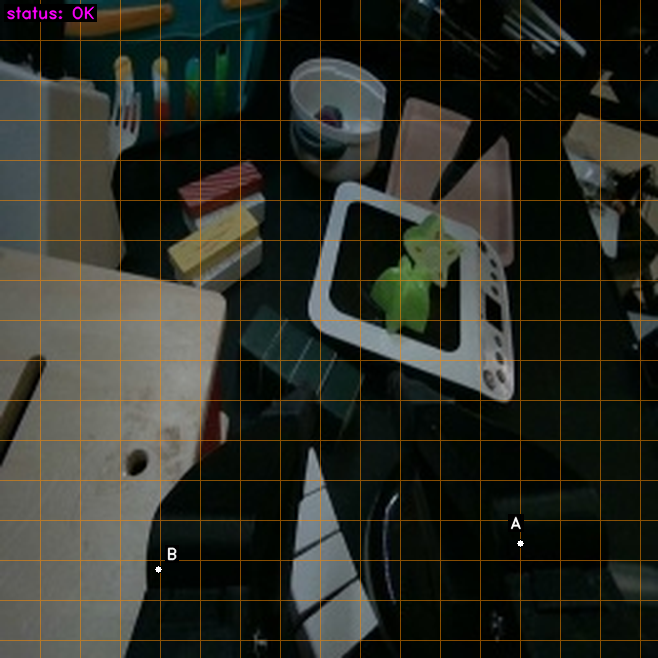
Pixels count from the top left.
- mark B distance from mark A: 2.5 inches
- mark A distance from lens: 2.8 inches
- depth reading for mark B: 2.7 inches
